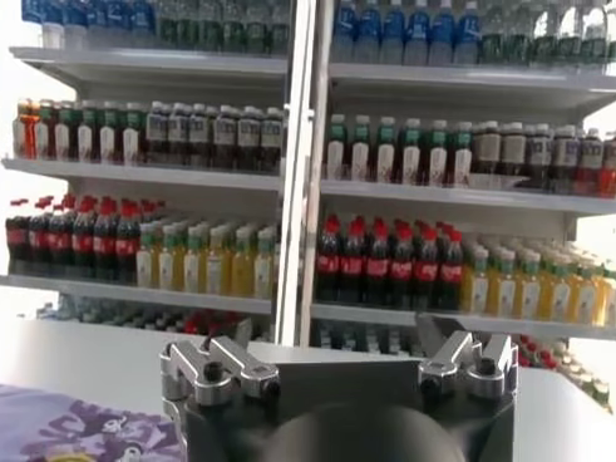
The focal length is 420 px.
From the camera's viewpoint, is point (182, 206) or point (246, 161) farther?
point (182, 206)

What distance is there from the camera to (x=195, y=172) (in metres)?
1.23

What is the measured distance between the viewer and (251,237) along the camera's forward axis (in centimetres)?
125.8

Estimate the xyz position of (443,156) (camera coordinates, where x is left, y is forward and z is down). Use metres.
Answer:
(-0.391, 1.183, -0.214)

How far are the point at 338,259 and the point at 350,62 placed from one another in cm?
59.7

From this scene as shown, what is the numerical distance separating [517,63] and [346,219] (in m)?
0.73

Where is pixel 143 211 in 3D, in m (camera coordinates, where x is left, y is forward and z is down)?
(0.531, 1.369, -0.062)

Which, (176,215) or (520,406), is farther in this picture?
(176,215)

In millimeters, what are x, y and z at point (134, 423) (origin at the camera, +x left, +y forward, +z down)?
(158, 384, 176)

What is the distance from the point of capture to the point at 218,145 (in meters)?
1.27

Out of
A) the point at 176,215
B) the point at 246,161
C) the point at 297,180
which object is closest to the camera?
the point at 297,180

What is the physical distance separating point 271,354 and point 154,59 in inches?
41.21

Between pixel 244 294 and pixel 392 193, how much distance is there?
52.5 centimetres

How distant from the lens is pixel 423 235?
1.20m

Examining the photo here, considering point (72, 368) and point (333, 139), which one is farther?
point (333, 139)

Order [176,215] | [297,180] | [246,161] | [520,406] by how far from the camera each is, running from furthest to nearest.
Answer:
[176,215]
[246,161]
[297,180]
[520,406]

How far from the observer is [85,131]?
1.31 meters

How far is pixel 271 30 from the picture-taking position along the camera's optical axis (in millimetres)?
1263

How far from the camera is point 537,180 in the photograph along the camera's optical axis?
116.3 cm

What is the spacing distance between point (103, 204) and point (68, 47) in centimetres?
50.5

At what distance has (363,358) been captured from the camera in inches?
25.62

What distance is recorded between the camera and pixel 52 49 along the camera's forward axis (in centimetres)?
133.4

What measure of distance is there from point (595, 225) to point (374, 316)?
89.9 cm
